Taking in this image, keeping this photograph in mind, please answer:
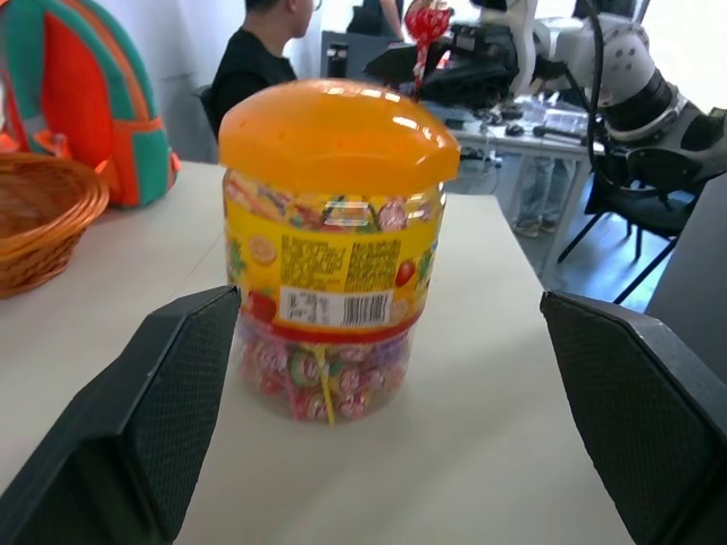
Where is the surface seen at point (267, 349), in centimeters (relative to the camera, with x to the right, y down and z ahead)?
(-5.9, 4.7, 28.0)

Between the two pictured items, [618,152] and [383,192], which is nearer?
[383,192]

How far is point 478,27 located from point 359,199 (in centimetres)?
20.2

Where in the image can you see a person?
(256, 57)

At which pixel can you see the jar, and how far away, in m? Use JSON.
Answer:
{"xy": [331, 249], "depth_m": 0.231}

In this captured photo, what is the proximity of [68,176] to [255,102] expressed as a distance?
1.354ft

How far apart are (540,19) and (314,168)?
0.25 metres

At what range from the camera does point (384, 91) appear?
0.808 ft

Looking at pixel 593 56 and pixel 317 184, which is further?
pixel 593 56

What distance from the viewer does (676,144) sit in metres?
0.39

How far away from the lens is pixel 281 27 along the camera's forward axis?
3.666ft

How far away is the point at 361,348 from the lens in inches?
10.59

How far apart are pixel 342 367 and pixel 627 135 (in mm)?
337

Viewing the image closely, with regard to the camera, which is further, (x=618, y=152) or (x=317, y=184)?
(x=618, y=152)

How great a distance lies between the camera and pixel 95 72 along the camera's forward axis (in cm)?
50.3

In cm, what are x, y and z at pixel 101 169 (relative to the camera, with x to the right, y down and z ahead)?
(-31.1, -12.5, 53.0)

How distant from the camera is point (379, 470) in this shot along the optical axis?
283 millimetres

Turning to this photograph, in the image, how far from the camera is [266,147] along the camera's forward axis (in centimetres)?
22.5

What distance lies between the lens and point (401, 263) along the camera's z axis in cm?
24.5
